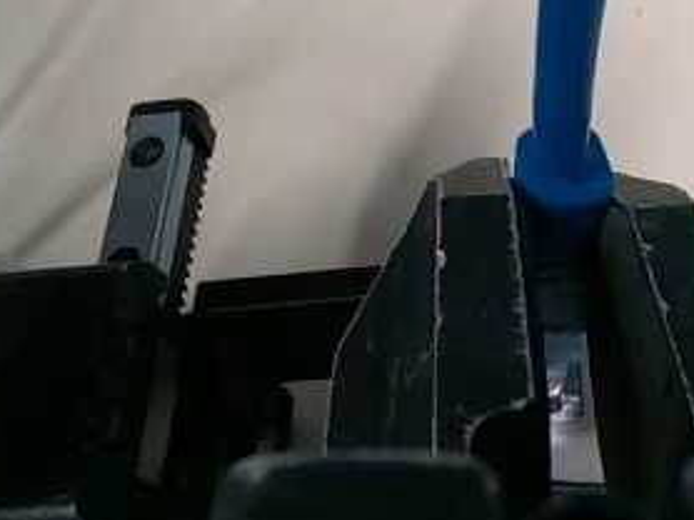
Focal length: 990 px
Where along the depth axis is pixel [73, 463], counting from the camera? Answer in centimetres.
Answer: Depth: 12.5 centimetres.
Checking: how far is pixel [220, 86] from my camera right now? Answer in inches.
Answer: Looks like 9.2 inches.
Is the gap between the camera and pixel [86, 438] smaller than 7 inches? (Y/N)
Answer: Y
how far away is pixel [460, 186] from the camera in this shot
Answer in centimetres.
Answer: 9.8 centimetres or so.
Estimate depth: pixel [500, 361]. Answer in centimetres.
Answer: Maybe 6.9 centimetres.
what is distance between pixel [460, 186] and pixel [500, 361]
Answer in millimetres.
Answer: Just about 33 millimetres.
